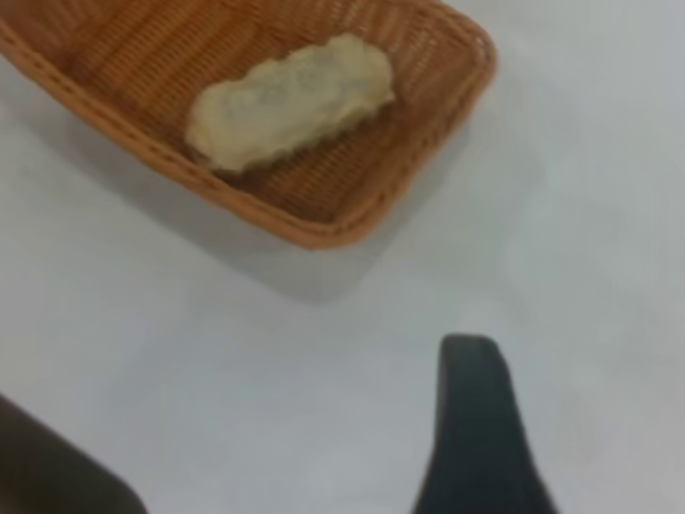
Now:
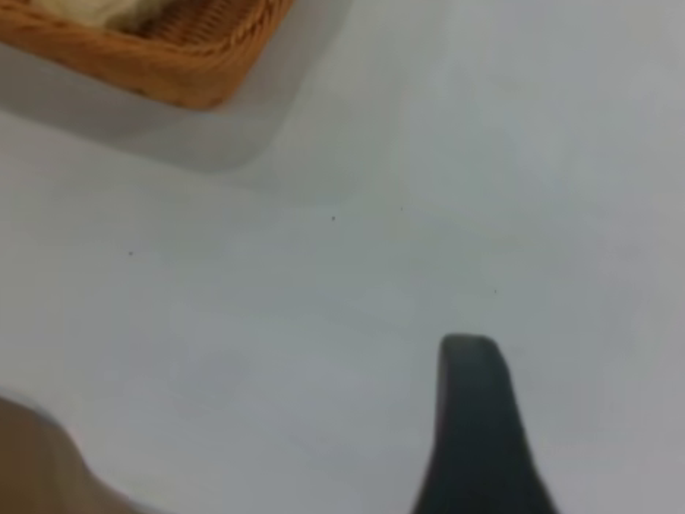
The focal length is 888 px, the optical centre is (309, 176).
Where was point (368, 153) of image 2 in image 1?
[443, 313]
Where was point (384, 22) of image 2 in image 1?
[481, 190]
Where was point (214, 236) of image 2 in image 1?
[298, 365]
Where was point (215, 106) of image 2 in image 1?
[320, 246]
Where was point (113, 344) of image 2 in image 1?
[199, 447]
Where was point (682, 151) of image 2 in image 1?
out of view
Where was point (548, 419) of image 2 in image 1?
out of view
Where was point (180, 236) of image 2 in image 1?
[270, 360]
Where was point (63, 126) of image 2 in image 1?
[191, 238]
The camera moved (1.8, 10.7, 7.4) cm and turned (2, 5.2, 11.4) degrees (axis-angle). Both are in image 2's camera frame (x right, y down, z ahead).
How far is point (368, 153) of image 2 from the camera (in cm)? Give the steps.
Same point in image 1: (443, 313)
Lens distortion: small
Corrected for the turn = (443, 313) rotated by (-2, -5.2, -11.4) degrees = (390, 322)
Parallax in y = 322 - 153 = 169 px
Pixels from centre = 322 - 176 = 146 px
Depth = (focal length * move down - pixels from centre * move ahead) / parallax = (888 * 10.7 - 146 * 7.4) / 169 = (9501.6 - 1080.4) / 169 = 8421.2 / 169 = 49.8 cm
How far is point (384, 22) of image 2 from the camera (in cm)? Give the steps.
Same point in image 1: (481, 190)
Lens distortion: small
Corrected for the turn = (481, 190) rotated by (-2, -5.2, -11.4) degrees = (402, 195)
Parallax in y = 195 - 22 = 173 px
Pixels from centre = 195 - 176 = 19 px
Depth = (focal length * move down - pixels from centre * move ahead) / parallax = (888 * 10.7 - 19 * 7.4) / 173 = (9501.6 - 140.6) / 173 = 9361 / 173 = 54.1 cm
